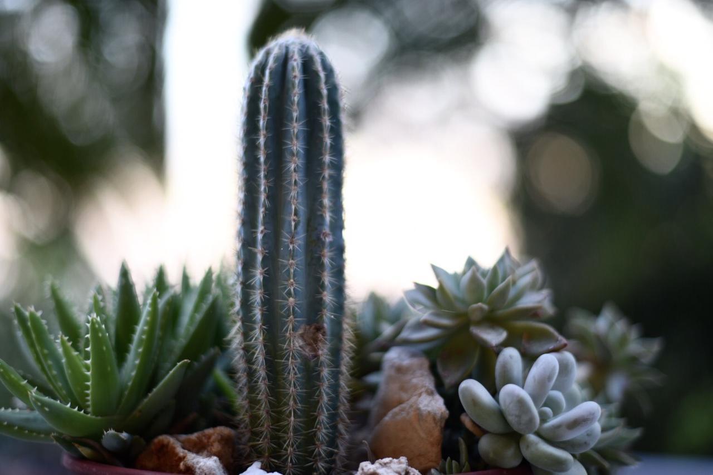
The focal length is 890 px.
The green aloe leaf @ (140, 357) — how wide is it in reality?
=> 0.011 m.
width of the plump succulent leaf @ (76, 372)?
=> 0.009 m.
